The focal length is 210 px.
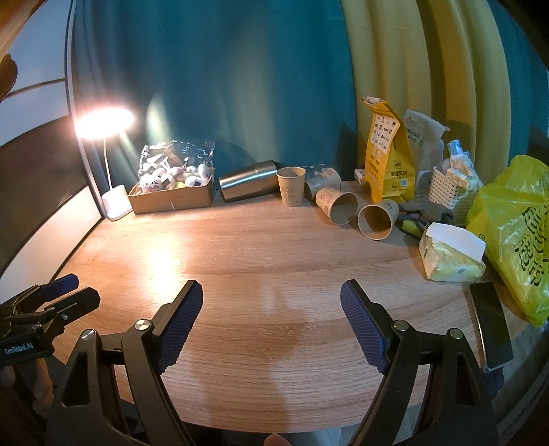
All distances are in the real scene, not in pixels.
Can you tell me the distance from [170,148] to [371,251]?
0.569m

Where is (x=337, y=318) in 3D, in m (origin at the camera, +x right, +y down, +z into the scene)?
(0.090, 0.129, 0.260)

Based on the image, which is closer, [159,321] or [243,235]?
[159,321]

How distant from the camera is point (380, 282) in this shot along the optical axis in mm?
298

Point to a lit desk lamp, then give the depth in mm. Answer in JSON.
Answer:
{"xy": [114, 202], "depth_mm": 527}

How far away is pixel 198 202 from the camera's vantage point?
53.5 cm

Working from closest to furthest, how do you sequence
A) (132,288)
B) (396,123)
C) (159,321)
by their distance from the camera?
(159,321)
(132,288)
(396,123)

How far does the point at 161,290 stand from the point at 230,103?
1.618 ft

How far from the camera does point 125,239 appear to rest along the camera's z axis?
1.451 feet

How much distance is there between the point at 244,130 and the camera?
562 mm

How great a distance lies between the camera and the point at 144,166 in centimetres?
51.2

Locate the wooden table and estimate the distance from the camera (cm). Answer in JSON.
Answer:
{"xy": [257, 260], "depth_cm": 37.0}

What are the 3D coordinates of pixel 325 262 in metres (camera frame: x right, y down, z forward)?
(0.091, 0.065, 0.352)

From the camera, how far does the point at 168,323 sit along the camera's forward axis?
0.075 metres

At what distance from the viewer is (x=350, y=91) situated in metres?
0.489

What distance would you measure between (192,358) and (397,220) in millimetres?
476

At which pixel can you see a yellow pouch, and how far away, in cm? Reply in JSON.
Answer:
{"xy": [387, 161], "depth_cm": 39.1}

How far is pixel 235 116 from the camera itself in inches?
20.96

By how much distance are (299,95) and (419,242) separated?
46.9 cm

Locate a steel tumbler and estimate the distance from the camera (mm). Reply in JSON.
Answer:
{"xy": [248, 180], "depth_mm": 535}

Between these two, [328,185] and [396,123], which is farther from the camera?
[328,185]
